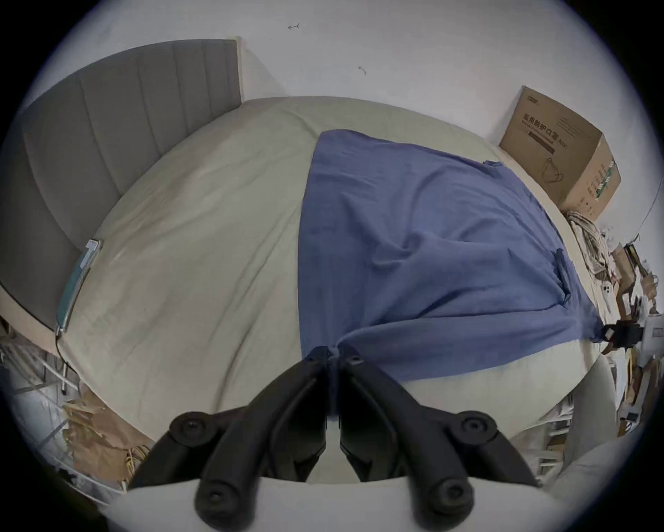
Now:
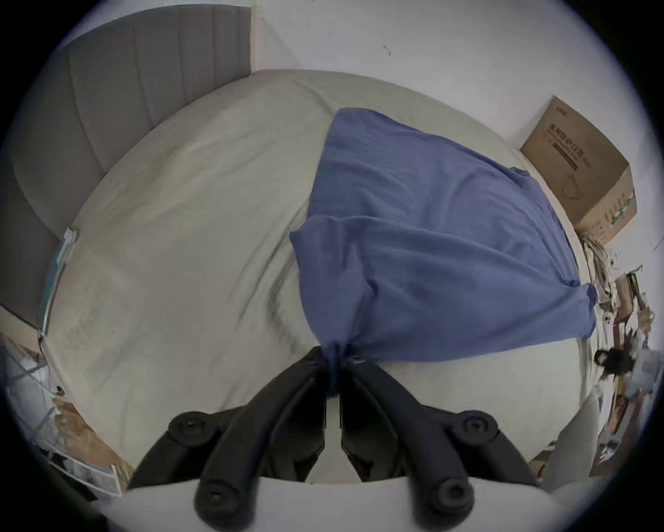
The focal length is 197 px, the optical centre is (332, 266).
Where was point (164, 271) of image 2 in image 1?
[191, 261]
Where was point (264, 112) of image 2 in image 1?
[259, 140]
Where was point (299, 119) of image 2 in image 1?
[289, 144]
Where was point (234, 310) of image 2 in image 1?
[249, 280]
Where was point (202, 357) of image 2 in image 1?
[224, 317]
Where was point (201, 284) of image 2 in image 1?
[223, 266]
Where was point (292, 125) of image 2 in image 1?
[283, 150]
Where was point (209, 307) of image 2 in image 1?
[230, 281]
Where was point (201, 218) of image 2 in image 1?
[219, 222]
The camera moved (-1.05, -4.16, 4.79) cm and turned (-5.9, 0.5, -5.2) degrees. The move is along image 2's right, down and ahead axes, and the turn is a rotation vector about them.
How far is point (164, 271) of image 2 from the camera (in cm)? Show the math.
Match in image 1: (191, 261)
Lens distortion: too large to triangulate
Estimated depth: about 12.5 cm
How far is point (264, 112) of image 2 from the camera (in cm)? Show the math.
Match in image 1: (259, 140)
Lens distortion: too large to triangulate
Estimated depth: about 26.5 cm
